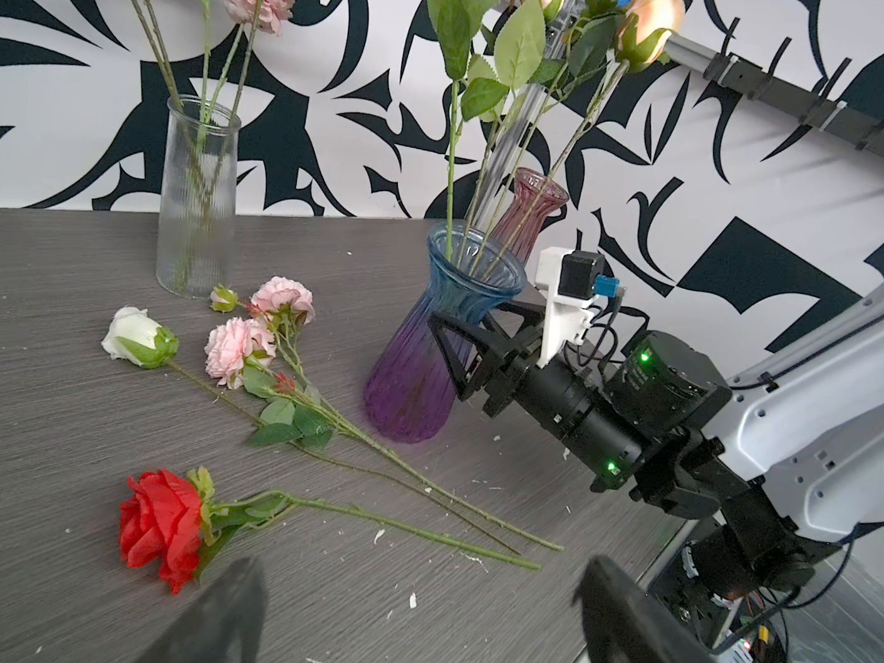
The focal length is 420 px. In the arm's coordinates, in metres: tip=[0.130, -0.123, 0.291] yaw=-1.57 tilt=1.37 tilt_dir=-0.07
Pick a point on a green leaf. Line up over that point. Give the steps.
Green leaf: at (522, 37)
Where the gripper would land: below the picture
Error right in the picture ~ 0.066 m
Error up in the picture ~ 0.399 m
Picture right, in the arm's axes = (cos(yaw), sin(yaw)) = (cos(-1.57), sin(-1.57)) = (0.001, -1.000)
Picture up, in the arm's axes = (-sin(yaw), cos(yaw)) = (1.000, 0.001)
Move = error right * picture right + error up * picture up = 0.066 * (0.001, -1.000) + 0.399 * (1.000, 0.001) = (0.399, -0.066) m
Goal = tip + move = (0.130, -0.123) + (0.399, -0.066) = (0.529, -0.189) m
Length of the move = sqrt(0.399**2 + (-0.066)**2) = 0.404 m
Lined up already (within 0.02 m)? 0.404 >= 0.02, so no
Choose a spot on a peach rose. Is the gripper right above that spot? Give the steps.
Peach rose: at (242, 340)
Where the gripper would land: below the picture
Error right in the picture ~ -0.110 m
Error up in the picture ~ 0.304 m
Picture right, in the arm's axes = (cos(yaw), sin(yaw)) = (cos(-1.57), sin(-1.57)) = (0.001, -1.000)
Picture up, in the arm's axes = (-sin(yaw), cos(yaw)) = (1.000, 0.001)
Move = error right * picture right + error up * picture up = -0.110 * (0.001, -1.000) + 0.304 * (1.000, 0.001) = (0.304, 0.110) m
Goal = tip + move = (0.130, -0.123) + (0.304, 0.110) = (0.434, -0.013) m
Length of the move = sqrt(0.304**2 + 0.110**2) = 0.323 m
Lined up (within 0.02 m)? 0.323 >= 0.02, so no
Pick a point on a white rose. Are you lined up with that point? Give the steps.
White rose: at (137, 340)
Where the gripper would land: below the picture
Error right in the picture ~ -0.201 m
Error up in the picture ~ 0.282 m
Picture right, in the arm's axes = (cos(yaw), sin(yaw)) = (cos(-1.57), sin(-1.57)) = (0.001, -1.000)
Picture up, in the arm's axes = (-sin(yaw), cos(yaw)) = (1.000, 0.001)
Move = error right * picture right + error up * picture up = -0.201 * (0.001, -1.000) + 0.282 * (1.000, 0.001) = (0.282, 0.201) m
Goal = tip + move = (0.130, -0.123) + (0.282, 0.201) = (0.412, 0.078) m
Length of the move = sqrt(0.282**2 + 0.201**2) = 0.346 m
Lined up (within 0.02 m)? 0.346 >= 0.02, so no
